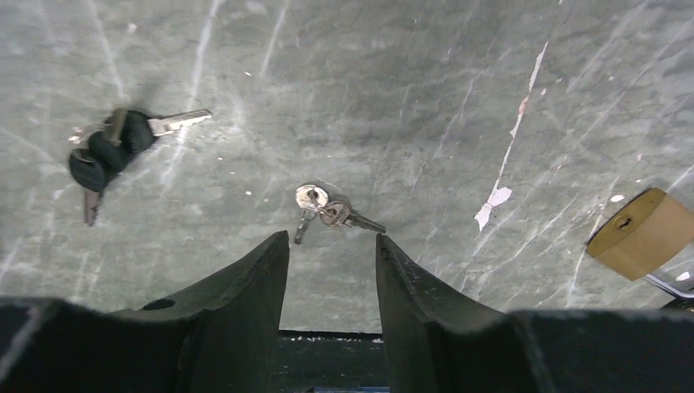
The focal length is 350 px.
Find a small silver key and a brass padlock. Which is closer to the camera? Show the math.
Small silver key: at (167, 124), depth ≈ 18.5 cm
Brass padlock: at (646, 232), depth ≈ 22.0 cm
Compare the depths: 18.5 < 22.0
Closer: small silver key
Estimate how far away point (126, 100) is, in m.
0.18
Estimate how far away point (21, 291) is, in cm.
23.7
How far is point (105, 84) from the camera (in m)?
0.17
